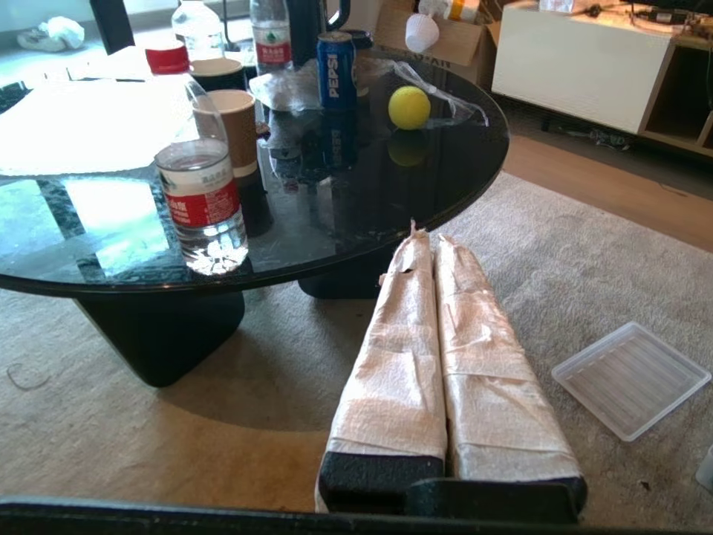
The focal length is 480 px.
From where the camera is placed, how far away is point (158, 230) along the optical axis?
22.09 inches

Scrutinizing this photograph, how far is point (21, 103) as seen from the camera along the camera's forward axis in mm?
875

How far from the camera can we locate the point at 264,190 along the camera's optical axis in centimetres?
63.2

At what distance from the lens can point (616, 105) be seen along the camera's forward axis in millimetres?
1582

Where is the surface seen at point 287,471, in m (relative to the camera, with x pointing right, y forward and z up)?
(-0.114, 0.793, -0.338)

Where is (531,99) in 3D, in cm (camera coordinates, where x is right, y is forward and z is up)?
(66.5, 180.1, 63.9)

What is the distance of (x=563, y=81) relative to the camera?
1.678 meters

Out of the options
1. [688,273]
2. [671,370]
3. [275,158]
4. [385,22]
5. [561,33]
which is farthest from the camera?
[385,22]

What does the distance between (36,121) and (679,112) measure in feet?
5.858

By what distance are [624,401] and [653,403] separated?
0.175 ft

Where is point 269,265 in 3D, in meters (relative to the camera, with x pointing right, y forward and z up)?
(-0.090, 0.506, 0.001)

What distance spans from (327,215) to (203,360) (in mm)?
547

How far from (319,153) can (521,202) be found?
91.1 centimetres

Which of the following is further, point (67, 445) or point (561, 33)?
point (561, 33)

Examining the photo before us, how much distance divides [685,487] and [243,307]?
88.1 centimetres

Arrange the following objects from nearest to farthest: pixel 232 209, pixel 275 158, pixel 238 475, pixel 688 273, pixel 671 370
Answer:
pixel 232 209 → pixel 275 158 → pixel 238 475 → pixel 671 370 → pixel 688 273

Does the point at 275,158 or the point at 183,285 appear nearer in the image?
the point at 183,285

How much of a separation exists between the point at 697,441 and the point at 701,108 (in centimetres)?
121.0

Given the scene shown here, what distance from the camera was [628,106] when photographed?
61.29 inches

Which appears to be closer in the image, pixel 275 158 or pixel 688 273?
pixel 275 158

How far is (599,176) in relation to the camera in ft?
5.204

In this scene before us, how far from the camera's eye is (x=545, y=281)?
1.152 m

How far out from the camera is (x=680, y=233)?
1.311m
